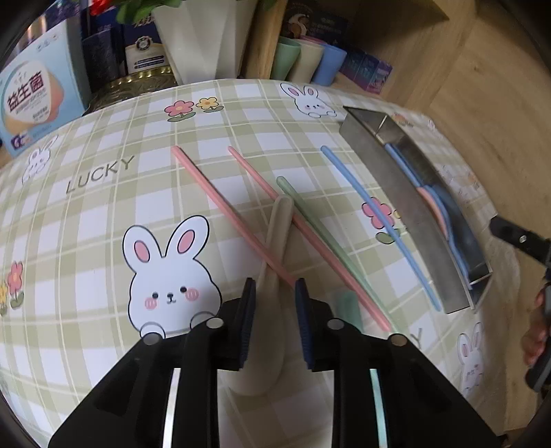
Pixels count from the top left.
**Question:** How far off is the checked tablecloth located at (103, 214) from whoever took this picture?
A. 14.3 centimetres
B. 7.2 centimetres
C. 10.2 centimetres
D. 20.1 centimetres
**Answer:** A

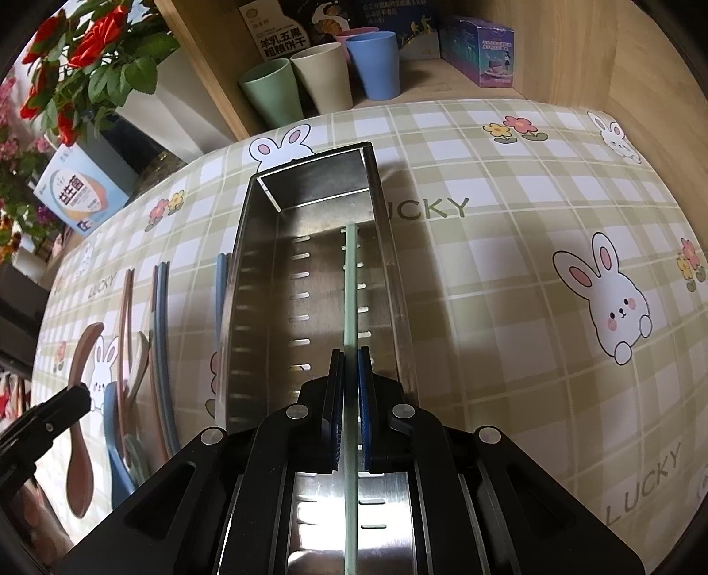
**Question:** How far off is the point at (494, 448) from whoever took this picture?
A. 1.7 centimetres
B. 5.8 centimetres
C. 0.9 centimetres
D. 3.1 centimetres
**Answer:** B

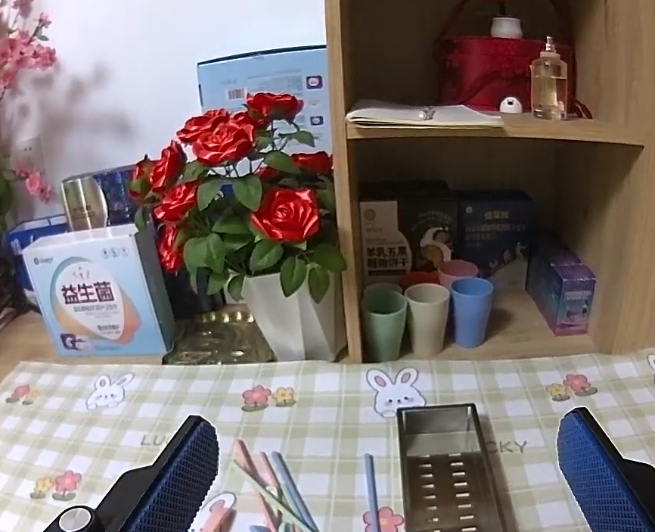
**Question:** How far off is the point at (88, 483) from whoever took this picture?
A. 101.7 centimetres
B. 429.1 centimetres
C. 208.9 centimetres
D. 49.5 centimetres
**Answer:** D

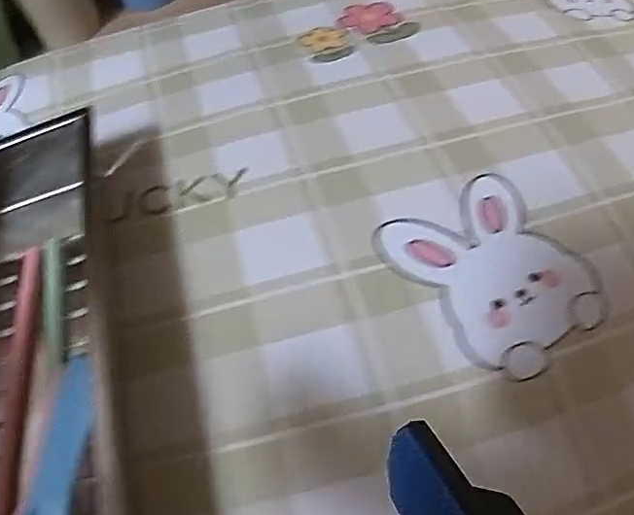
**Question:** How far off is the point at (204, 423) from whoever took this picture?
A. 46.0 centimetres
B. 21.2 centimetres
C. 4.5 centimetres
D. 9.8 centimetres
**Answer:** B

